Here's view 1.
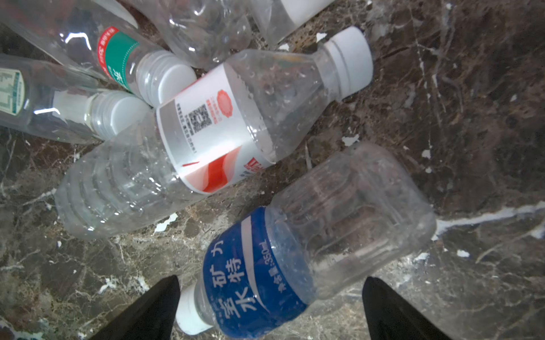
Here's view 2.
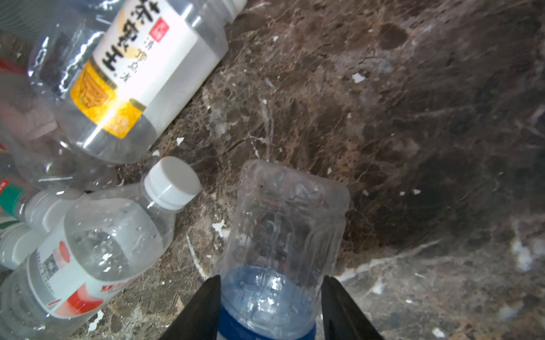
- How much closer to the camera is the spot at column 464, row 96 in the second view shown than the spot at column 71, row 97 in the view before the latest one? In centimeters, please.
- 3.7 centimeters
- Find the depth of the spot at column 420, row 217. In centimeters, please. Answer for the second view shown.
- 12.0 centimeters
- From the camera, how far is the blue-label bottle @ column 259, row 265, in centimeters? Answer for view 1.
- 9.8 centimeters
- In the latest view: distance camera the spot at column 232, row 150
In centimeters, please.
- 15.6 centimeters
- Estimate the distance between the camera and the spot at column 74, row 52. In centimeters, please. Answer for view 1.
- 14.0 centimeters
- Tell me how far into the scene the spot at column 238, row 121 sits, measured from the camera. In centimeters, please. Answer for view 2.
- 15.4 centimeters
